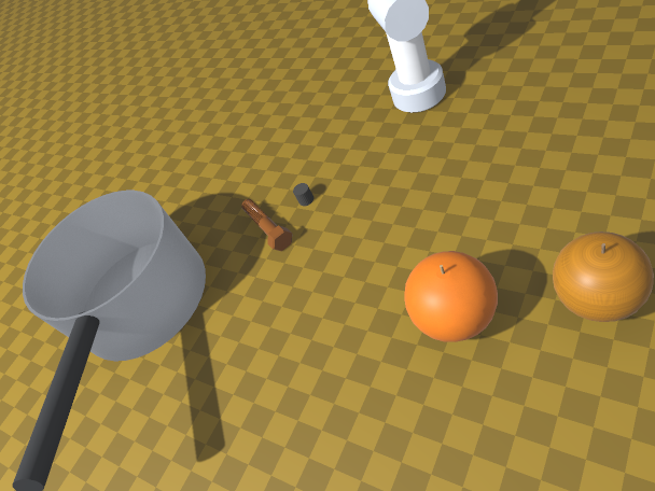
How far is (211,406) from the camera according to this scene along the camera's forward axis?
0.541m

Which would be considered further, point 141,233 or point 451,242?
point 141,233

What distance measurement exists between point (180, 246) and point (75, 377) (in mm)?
175

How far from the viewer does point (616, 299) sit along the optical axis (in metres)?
0.423

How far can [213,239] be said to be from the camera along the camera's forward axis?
26.92 inches

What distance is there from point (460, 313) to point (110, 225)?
0.442m

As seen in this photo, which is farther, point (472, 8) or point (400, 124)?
point (472, 8)

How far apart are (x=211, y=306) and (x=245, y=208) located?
0.128 metres

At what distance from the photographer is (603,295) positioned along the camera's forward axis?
42.4cm

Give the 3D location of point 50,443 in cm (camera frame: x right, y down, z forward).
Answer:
(-21.6, 15.4, 43.5)

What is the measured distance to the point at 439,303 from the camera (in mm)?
452

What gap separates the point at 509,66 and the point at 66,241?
22.73 inches

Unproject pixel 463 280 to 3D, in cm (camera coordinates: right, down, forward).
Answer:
(11.0, 2.8, 45.3)

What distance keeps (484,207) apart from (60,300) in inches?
19.08

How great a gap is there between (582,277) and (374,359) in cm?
19.2

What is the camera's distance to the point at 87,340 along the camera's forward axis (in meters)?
0.520

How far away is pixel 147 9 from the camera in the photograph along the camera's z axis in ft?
3.882

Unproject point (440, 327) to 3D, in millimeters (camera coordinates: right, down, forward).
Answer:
(92, 68, 459)

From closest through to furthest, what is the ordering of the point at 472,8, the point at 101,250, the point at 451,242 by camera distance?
the point at 451,242 → the point at 101,250 → the point at 472,8

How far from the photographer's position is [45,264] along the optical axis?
634mm

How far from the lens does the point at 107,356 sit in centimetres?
61.0

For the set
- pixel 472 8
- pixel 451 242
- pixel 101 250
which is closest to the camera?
pixel 451 242
